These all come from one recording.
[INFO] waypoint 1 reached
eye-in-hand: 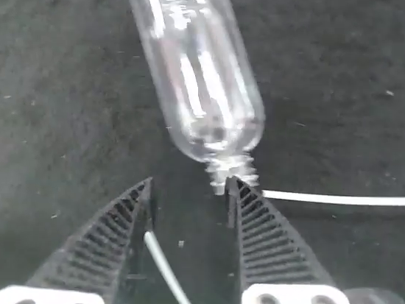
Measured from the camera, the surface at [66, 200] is 0.167 meters away.
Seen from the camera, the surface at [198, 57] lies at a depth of 0.150 meters.
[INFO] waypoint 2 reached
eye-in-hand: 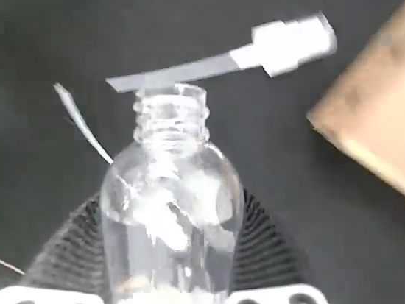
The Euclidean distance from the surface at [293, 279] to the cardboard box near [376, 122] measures 0.174 meters.
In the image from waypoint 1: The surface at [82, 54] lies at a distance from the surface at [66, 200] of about 0.076 meters.
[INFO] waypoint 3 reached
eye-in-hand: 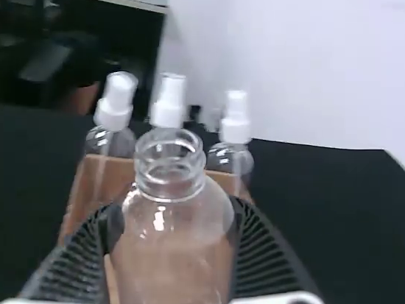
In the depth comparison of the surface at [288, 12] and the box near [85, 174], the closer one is the box near [85, 174].
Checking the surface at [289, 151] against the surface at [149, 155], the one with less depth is the surface at [149, 155].
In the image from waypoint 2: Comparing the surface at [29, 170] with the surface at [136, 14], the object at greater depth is the surface at [29, 170].
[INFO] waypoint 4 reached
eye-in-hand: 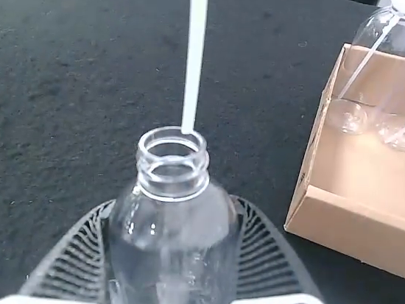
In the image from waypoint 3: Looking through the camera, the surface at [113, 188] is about 0.319 meters away.
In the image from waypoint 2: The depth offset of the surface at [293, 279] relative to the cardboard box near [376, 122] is -0.139 meters.
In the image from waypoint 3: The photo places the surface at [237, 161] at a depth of 0.324 meters.
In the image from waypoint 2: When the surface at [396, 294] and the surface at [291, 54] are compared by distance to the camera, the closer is the surface at [291, 54].
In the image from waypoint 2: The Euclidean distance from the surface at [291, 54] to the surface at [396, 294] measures 0.213 meters.
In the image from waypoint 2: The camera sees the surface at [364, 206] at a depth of 0.249 meters.
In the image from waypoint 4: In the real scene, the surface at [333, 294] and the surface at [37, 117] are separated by 0.245 meters, point to point.
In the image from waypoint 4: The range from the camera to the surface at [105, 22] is 0.330 meters.
